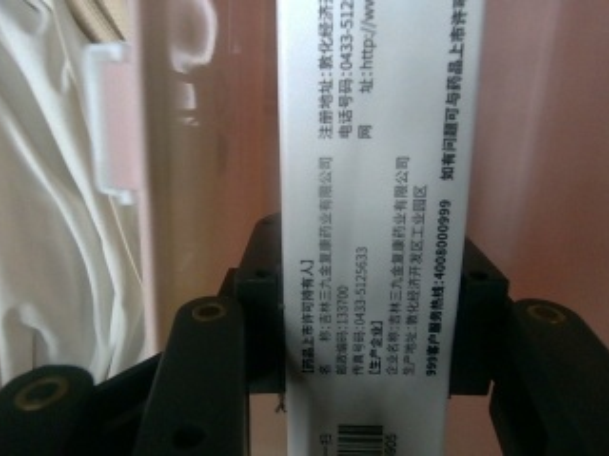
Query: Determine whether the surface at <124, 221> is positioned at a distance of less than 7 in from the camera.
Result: No.
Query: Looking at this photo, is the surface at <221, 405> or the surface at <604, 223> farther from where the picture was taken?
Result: The surface at <604, 223>.
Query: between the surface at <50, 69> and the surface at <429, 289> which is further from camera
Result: The surface at <50, 69>.
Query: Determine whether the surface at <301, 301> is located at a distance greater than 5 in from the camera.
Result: No.
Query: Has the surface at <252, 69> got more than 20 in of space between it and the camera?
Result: No.
